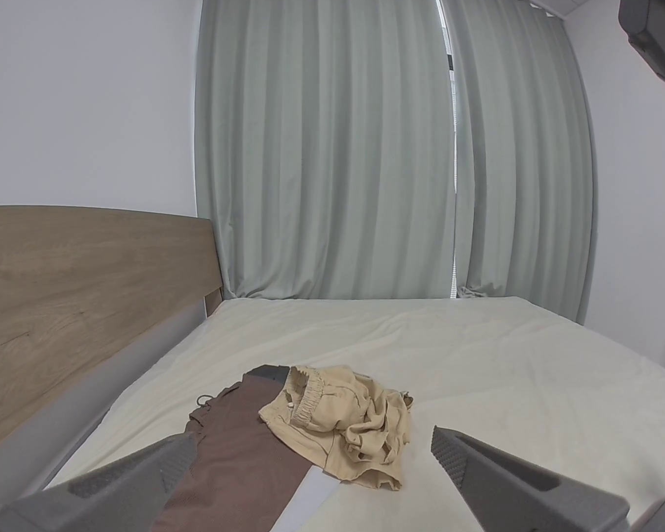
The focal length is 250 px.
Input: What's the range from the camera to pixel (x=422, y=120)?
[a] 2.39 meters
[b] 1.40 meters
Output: b
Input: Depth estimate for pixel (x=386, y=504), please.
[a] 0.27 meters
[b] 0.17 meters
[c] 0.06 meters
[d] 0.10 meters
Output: a
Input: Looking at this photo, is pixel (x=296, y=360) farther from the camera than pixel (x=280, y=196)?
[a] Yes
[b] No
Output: b
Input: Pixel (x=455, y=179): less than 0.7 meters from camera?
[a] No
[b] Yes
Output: a
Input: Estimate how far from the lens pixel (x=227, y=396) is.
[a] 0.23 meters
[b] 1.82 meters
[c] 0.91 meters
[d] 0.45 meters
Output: d
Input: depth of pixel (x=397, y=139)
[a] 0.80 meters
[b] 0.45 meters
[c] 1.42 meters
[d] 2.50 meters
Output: c
